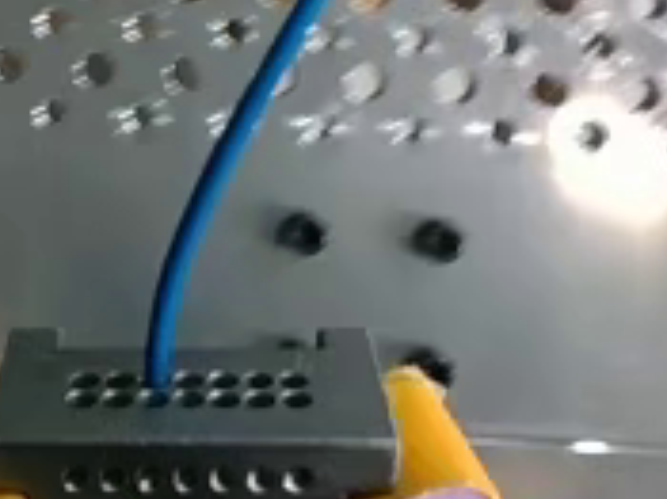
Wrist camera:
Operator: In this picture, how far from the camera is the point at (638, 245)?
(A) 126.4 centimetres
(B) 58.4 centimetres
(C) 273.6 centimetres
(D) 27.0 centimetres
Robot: (D)
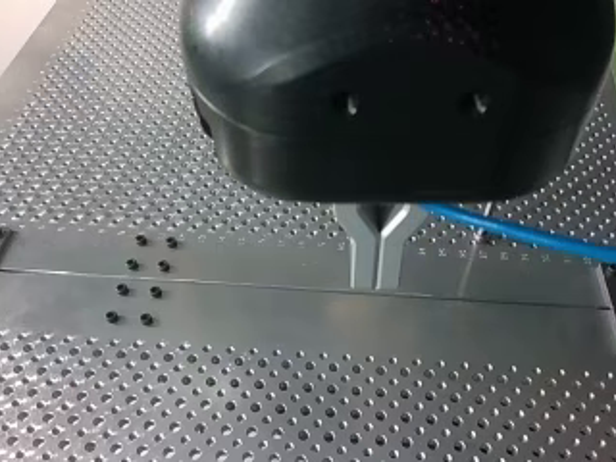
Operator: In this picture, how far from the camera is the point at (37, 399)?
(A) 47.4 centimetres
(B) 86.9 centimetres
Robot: (A)
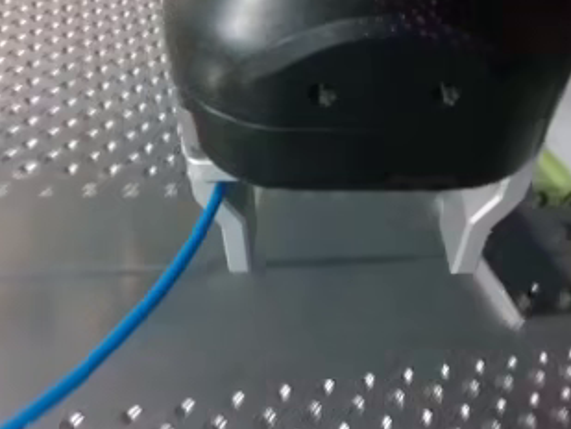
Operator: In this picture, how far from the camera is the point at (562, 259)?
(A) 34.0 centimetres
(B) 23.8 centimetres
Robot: (A)
